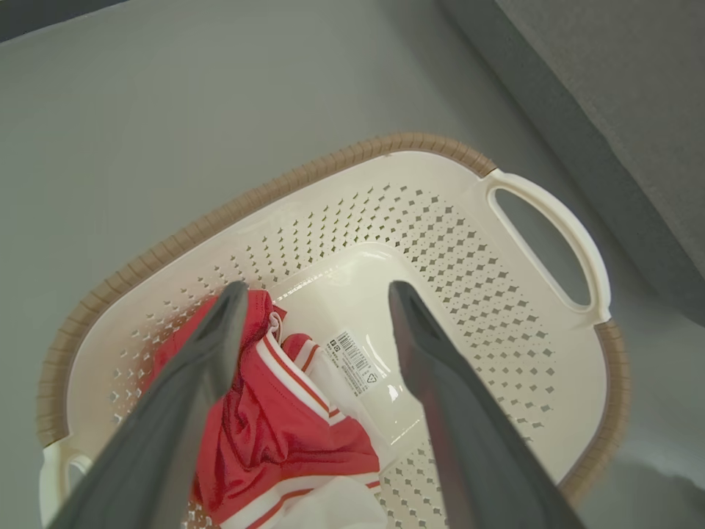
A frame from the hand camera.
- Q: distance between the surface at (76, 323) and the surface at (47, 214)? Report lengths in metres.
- ~0.205 m
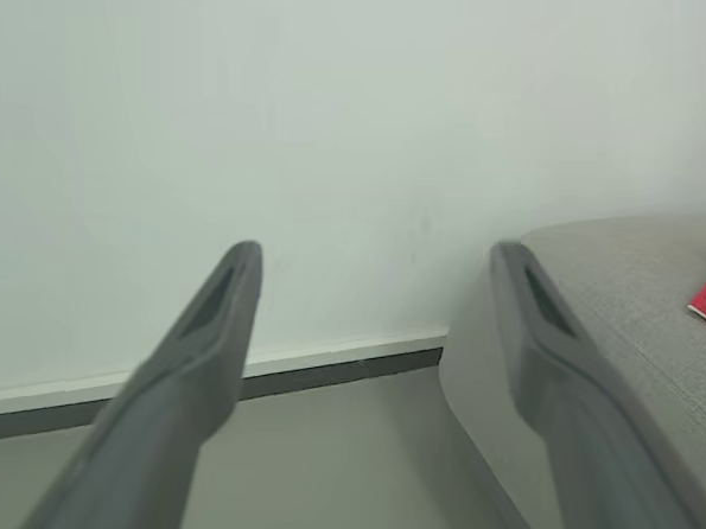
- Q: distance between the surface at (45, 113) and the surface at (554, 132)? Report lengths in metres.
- ~0.593 m
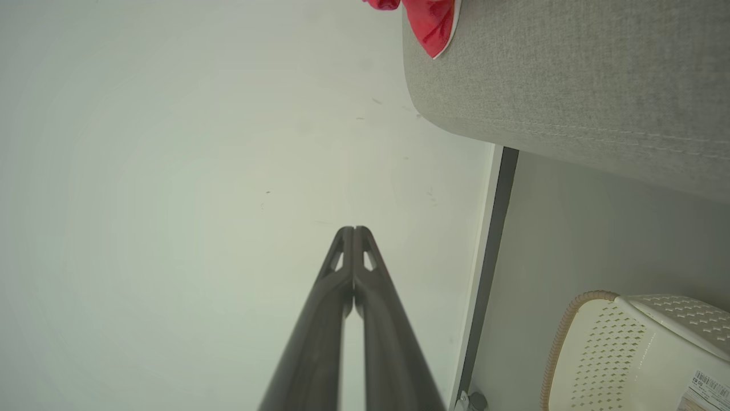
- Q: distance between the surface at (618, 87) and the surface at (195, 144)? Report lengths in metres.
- ~0.649 m
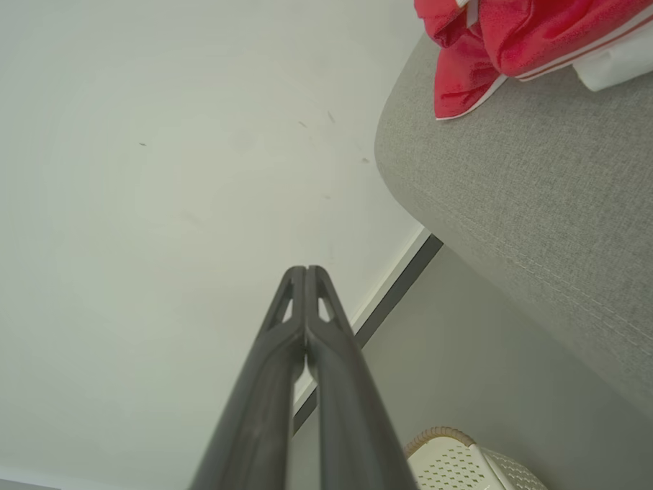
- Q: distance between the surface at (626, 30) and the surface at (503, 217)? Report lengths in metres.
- ~0.111 m
